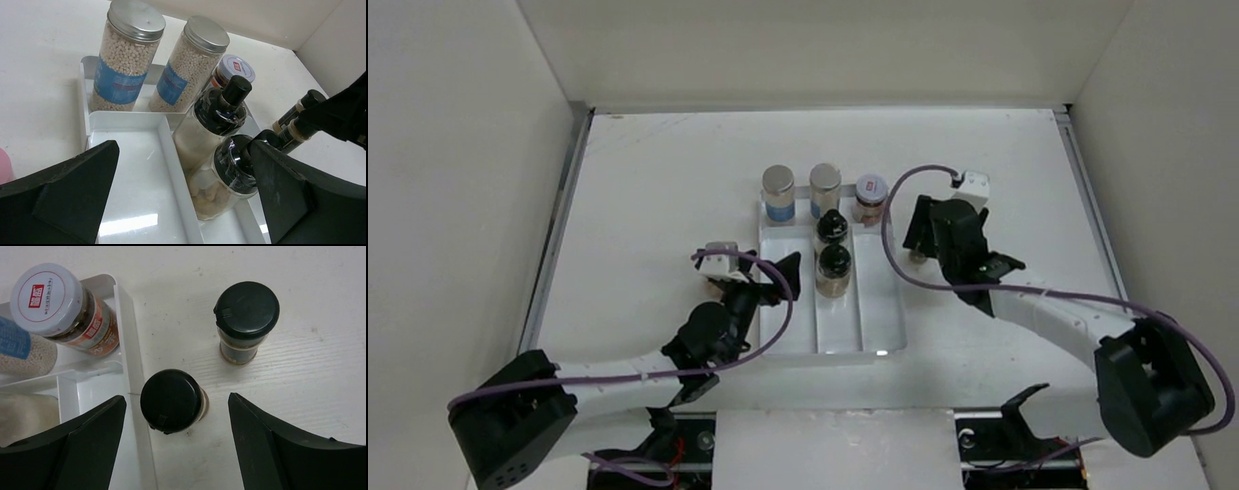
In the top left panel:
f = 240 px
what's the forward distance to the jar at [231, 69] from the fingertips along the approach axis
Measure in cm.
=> 21
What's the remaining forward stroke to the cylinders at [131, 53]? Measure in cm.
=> 13
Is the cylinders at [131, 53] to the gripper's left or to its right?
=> left
